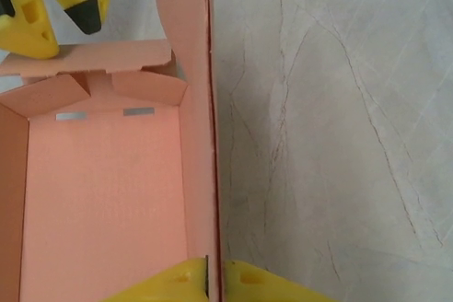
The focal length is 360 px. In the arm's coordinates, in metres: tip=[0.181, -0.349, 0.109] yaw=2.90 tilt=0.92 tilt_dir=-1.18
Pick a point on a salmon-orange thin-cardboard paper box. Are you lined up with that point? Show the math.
Salmon-orange thin-cardboard paper box: pixel (101, 196)
Spot straight below the gripper: (342, 259)
Offset right in the picture: about -0.126 m
Offset up in the picture: about 0.034 m
Picture right, in the arm's axes = (cos(yaw), sin(yaw)) = (cos(2.90), sin(2.90)) = (-0.971, 0.239)
Picture up, in the arm's axes = (-sin(yaw), cos(yaw)) = (-0.239, -0.971)
Move = offset right * picture right + offset up * picture up = -0.126 * (-0.971, 0.239) + 0.034 * (-0.239, -0.971) = (0.114, -0.063) m
Target = tip + move = (0.181, -0.349) + (0.114, -0.063) = (0.295, -0.412) m
Distance to move = sqrt(0.114^2 + (-0.063)^2) = 0.130 m
Lined up (within 0.02 m)? 0.130 >= 0.02, so no
